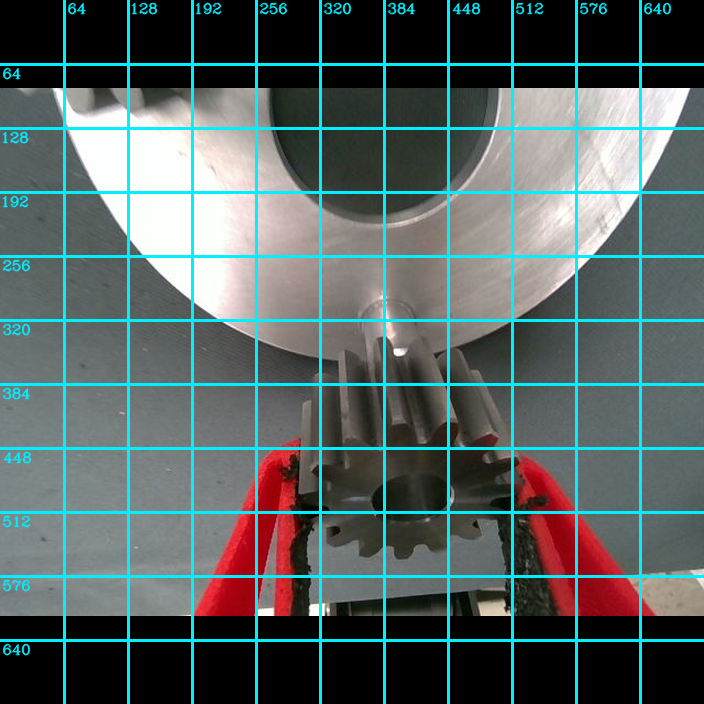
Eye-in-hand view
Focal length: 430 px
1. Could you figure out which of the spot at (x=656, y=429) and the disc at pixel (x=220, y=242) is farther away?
Of the spot at (x=656, y=429) and the disc at pixel (x=220, y=242), the one sitting further away is the spot at (x=656, y=429).
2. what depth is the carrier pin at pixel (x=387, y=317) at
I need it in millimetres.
The carrier pin at pixel (x=387, y=317) is at a depth of 117 millimeters.
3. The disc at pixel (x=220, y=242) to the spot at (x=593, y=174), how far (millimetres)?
Straight-line distance, the disc at pixel (x=220, y=242) to the spot at (x=593, y=174): 95 millimeters.
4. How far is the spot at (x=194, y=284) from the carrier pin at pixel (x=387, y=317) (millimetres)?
The actual distance between the spot at (x=194, y=284) and the carrier pin at pixel (x=387, y=317) is close to 52 millimeters.
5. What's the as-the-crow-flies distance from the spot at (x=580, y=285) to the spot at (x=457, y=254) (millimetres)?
The 3D distance between the spot at (x=580, y=285) and the spot at (x=457, y=254) comes to 44 millimeters.
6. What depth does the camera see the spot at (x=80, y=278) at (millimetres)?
The distance between the lens and the spot at (x=80, y=278) is 117 millimeters.
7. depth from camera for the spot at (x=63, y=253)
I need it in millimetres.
From where the picture was taken, the spot at (x=63, y=253) is about 112 millimeters away.
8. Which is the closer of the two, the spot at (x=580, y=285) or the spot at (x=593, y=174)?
Of the spot at (x=593, y=174) and the spot at (x=580, y=285), the one nearer the lens is the spot at (x=593, y=174).
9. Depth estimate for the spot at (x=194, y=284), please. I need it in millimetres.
The spot at (x=194, y=284) appears at a camera distance of 113 millimeters.
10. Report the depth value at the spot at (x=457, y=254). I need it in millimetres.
From the viewpoint of this photo, the spot at (x=457, y=254) is 116 millimeters away.
